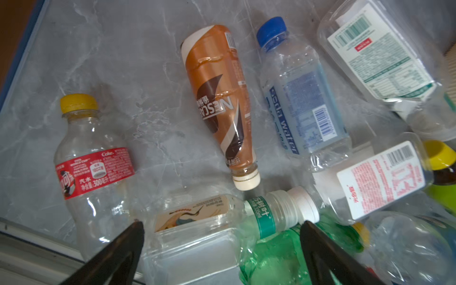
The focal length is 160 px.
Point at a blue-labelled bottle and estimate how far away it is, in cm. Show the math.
Position in the image: (315, 140)
Edges: (268, 19), (326, 167)
Size in pixels = √((326 − 268)² + (167 − 19)²) = 159 px
Physical size ≈ 16.0 cm
Depth = focal length × physical size / size in pixels = 160 × 16.0 / 159 = 16.1 cm
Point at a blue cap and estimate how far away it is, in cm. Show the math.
Position in the image: (274, 27)
Edges: (264, 23), (274, 37)
Size in pixels = √((274 − 264)² + (37 − 23)²) = 17 px
Physical size ≈ 1.8 cm
Depth = focal length × physical size / size in pixels = 160 × 1.8 / 17 = 16.9 cm
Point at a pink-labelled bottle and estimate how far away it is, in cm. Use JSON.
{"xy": [92, 161], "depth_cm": 14.6}
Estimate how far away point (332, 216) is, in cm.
17.7
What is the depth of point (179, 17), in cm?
20.9
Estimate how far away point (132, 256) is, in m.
0.084
